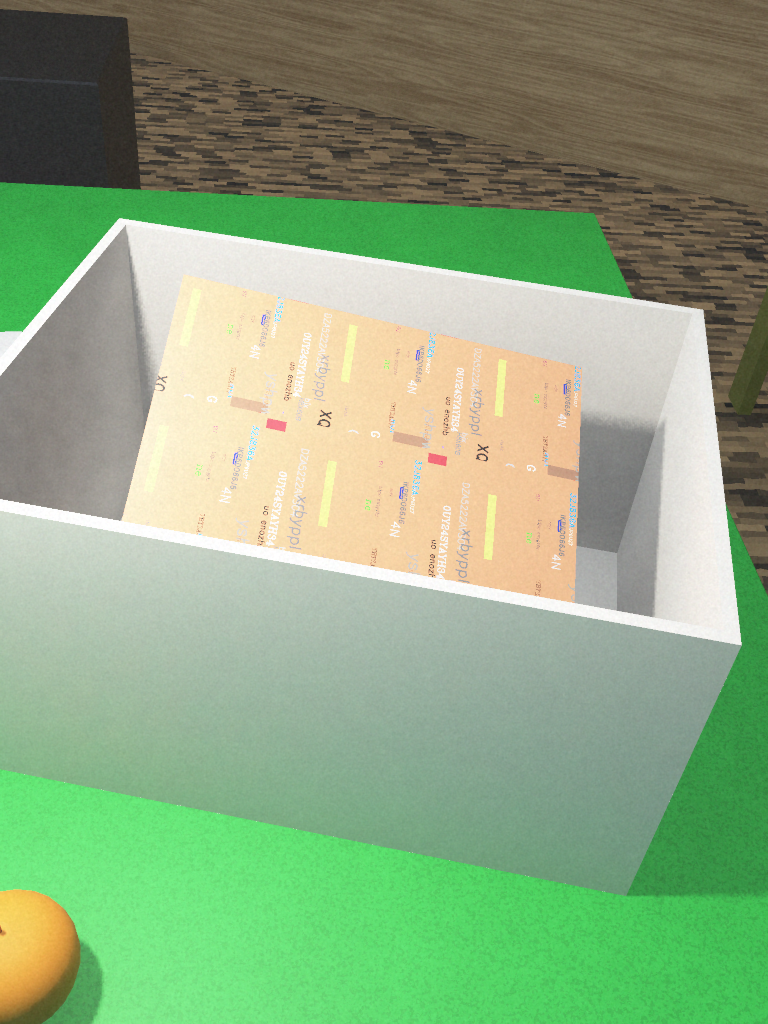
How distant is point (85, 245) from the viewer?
113.2 centimetres

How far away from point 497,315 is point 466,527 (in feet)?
0.67

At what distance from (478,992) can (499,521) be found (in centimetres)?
25.3

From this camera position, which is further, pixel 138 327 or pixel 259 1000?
pixel 138 327

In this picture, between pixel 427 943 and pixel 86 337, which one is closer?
pixel 427 943

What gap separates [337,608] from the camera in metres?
0.49

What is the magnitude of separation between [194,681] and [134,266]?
1.080ft

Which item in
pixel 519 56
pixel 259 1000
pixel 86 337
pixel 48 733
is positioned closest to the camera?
pixel 259 1000

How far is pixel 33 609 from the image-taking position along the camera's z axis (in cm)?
52.9

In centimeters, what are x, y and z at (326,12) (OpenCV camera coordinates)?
(-18.6, -161.6, 335.4)

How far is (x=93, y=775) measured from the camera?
0.62 m

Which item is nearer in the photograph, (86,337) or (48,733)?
(48,733)

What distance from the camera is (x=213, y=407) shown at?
556 millimetres

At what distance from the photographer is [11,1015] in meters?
0.49

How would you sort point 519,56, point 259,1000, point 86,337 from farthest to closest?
1. point 519,56
2. point 86,337
3. point 259,1000

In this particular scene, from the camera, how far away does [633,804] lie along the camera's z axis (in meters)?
0.55

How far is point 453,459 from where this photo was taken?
0.58 meters

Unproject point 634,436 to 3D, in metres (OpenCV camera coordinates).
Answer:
(0.181, -0.054, 0.747)

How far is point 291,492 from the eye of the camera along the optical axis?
54.5cm

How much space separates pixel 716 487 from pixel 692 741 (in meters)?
0.13

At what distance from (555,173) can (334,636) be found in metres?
2.99

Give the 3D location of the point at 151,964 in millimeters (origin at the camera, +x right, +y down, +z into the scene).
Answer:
(-124, 241, 552)

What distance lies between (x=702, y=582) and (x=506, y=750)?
0.431 feet
